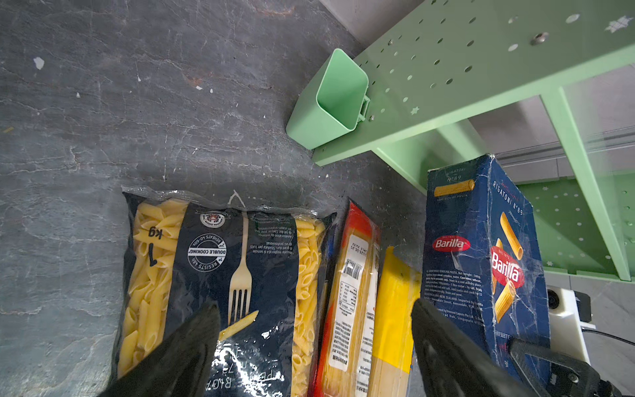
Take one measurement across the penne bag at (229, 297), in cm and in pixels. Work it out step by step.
Actual size ≈ 18.9 cm
Opposite edges: (124, 284), (323, 310)
Size in the image = √((323 - 124)² + (310 - 284)²) = 201 px
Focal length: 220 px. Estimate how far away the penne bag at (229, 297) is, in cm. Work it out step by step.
Distance from the camera = focal length · actual size / size in the image = 220 · 18.9 / 201 = 20.7 cm
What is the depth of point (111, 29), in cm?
23.4
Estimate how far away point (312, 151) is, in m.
0.366
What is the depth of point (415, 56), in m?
0.256
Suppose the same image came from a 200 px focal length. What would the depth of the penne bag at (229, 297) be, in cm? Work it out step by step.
Distance from the camera = focal length · actual size / size in the image = 200 · 18.9 / 201 = 18.8 cm
